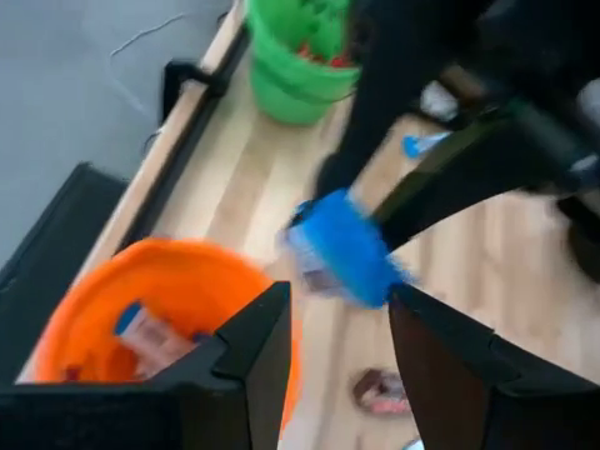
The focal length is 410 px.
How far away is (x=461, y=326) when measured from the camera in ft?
0.253

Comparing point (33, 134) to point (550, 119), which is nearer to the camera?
point (550, 119)

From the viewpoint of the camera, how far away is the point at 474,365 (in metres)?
0.064

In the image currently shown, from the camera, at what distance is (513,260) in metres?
0.578

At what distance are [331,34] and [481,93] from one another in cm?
46.4

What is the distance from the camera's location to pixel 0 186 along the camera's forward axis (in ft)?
3.927

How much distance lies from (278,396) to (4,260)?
1.318 meters

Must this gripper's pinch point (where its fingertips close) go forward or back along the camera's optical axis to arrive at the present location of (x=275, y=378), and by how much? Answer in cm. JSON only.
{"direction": "back", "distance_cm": 3.1}

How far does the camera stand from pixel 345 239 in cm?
10.8

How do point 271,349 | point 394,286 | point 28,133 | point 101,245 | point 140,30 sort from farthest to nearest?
point 140,30 → point 28,133 → point 101,245 → point 394,286 → point 271,349

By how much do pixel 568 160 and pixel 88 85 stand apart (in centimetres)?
161.6

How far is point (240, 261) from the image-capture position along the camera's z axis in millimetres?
307

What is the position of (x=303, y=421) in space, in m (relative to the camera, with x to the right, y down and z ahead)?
(0.003, 0.197, 0.400)

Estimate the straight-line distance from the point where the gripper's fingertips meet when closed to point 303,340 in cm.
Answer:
34.2

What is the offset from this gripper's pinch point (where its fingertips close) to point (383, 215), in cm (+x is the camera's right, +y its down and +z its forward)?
(1.5, -2.3, 2.0)

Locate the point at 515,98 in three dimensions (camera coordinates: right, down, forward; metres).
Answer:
(0.064, -0.038, 0.119)

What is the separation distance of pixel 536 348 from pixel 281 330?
1.850ft

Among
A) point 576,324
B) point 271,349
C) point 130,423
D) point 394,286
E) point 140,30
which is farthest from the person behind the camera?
point 140,30

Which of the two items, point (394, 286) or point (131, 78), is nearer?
point (394, 286)

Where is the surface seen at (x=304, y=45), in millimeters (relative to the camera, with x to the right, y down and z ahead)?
(6, -241, 544)

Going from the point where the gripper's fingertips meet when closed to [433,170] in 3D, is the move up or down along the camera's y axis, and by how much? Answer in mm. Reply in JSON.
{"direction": "up", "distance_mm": 36}

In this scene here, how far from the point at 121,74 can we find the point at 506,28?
5.351ft

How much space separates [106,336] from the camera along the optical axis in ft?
1.063

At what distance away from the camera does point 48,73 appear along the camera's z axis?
4.581ft

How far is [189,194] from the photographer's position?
0.464 meters

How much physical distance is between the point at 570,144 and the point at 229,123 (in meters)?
0.453
